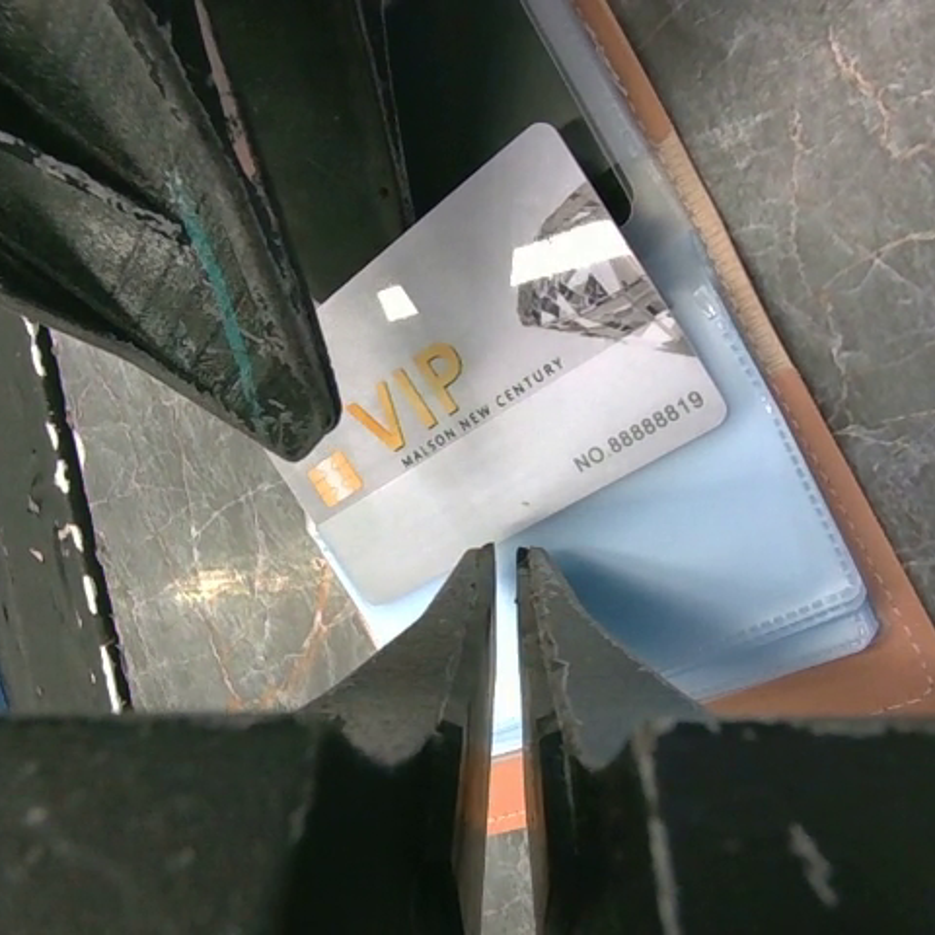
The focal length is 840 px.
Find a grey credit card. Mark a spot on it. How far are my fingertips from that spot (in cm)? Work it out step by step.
Where the fingertips would meet: at (504, 565), depth ≈ 15.0 cm
Grey credit card: at (521, 374), depth ≈ 14.1 cm
Ahead = object depth − fingertip depth = 14.1 − 15.0 = -0.9 cm
Right of the fingertips ≈ 0.3 cm
Down from the fingertips ≈ -3.3 cm
Straight-line distance = √(ahead² + right² + down²) = √((-0.9)² + 0.3² + (-3.3)²) = 3.4 cm
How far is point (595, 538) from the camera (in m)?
0.144
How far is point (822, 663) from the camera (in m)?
0.134
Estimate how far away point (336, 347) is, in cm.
15.6
